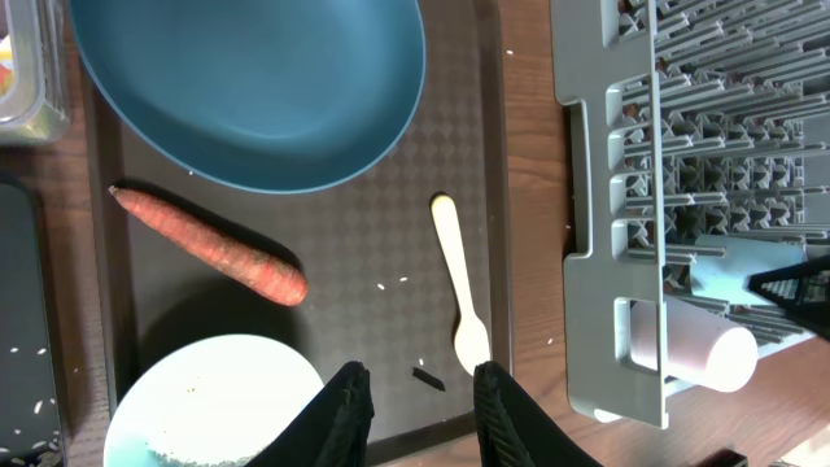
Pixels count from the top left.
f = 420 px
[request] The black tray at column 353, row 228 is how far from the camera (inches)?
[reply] Roughly 12.8 inches.
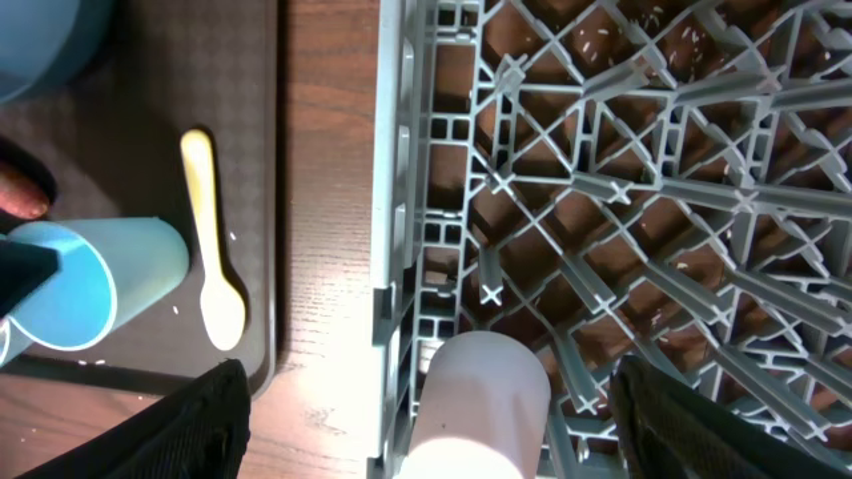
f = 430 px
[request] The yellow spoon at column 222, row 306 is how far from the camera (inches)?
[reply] Roughly 12.6 inches.
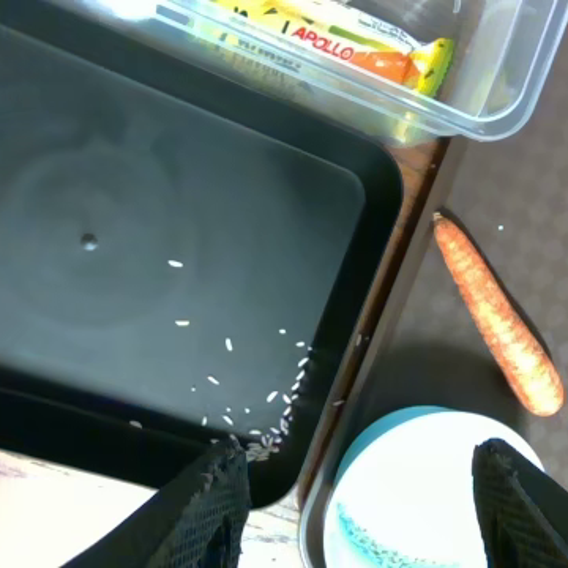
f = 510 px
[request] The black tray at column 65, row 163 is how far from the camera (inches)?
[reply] Roughly 9.8 inches.
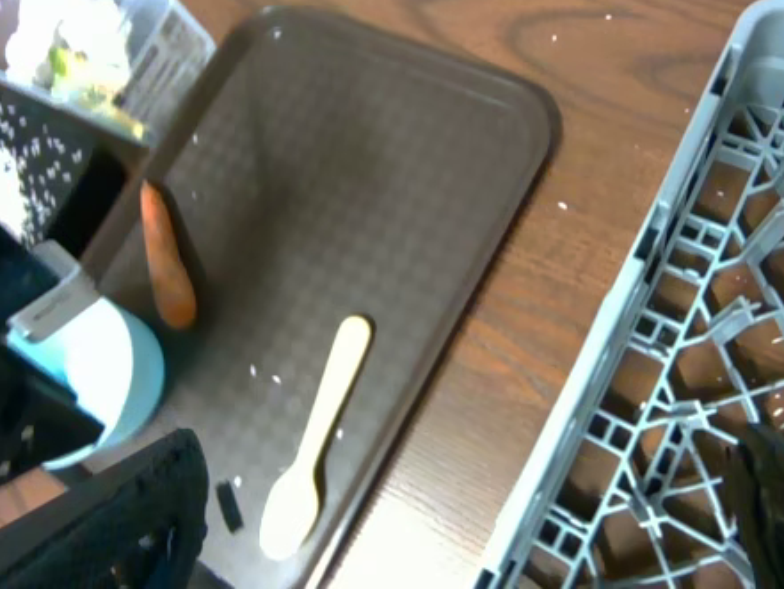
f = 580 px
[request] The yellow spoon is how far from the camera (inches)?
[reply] Roughly 14.7 inches.
